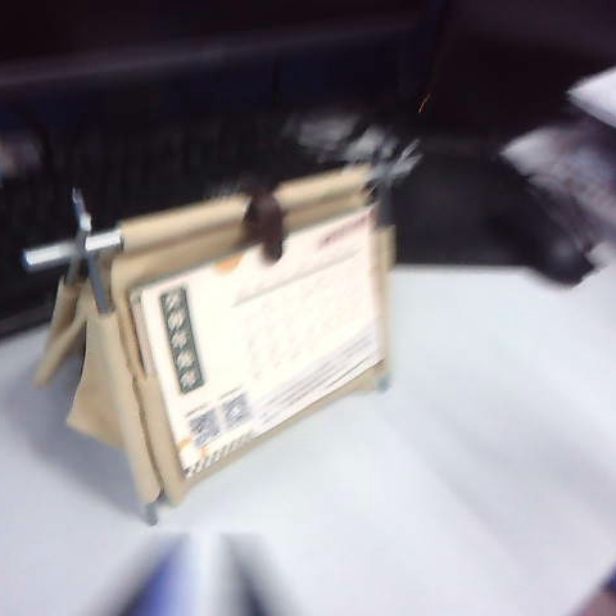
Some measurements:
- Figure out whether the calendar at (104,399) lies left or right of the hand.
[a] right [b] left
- b
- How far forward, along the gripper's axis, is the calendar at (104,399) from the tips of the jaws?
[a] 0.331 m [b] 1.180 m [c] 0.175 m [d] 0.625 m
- c
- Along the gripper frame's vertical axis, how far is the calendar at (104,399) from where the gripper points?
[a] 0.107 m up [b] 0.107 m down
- b
